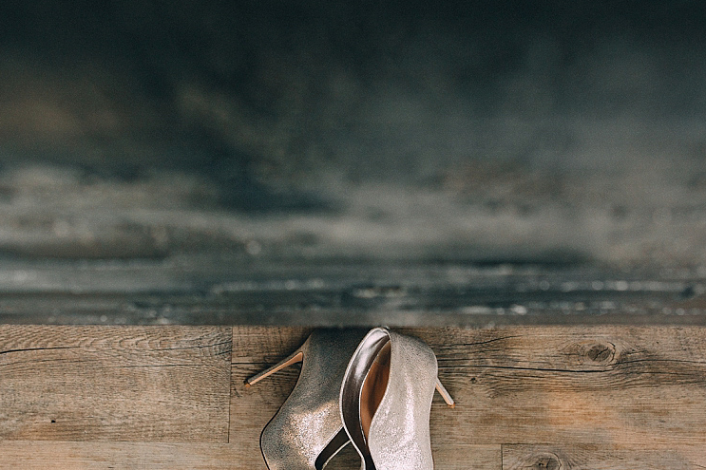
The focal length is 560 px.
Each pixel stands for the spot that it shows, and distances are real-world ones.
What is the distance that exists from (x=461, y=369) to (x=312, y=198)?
0.68 meters

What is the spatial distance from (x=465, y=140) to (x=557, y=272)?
0.34 feet

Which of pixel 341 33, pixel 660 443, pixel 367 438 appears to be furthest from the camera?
pixel 660 443

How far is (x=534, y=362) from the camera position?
2.87ft

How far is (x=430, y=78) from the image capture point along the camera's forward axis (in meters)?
0.22

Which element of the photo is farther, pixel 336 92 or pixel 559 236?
pixel 559 236

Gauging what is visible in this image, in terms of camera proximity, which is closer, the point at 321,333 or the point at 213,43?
the point at 213,43

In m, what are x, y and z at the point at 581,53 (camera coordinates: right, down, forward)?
(0.08, -0.07, 0.21)

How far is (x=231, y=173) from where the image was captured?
9.6 inches

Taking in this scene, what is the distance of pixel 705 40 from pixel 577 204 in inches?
3.0

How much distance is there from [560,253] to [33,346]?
0.87 m

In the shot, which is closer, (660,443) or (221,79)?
(221,79)

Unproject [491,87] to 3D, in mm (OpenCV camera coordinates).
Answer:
(53, -56, 219)

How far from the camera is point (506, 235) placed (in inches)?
10.4

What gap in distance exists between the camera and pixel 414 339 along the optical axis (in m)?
0.79

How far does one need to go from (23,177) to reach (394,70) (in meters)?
0.16

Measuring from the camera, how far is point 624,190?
9.7 inches

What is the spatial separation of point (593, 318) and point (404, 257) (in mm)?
183

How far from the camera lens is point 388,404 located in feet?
2.29

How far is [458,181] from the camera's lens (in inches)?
9.6

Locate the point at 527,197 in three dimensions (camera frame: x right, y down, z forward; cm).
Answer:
(8, -2, 25)

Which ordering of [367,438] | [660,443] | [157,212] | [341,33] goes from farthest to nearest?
1. [660,443]
2. [367,438]
3. [157,212]
4. [341,33]

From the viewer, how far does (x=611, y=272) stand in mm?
294
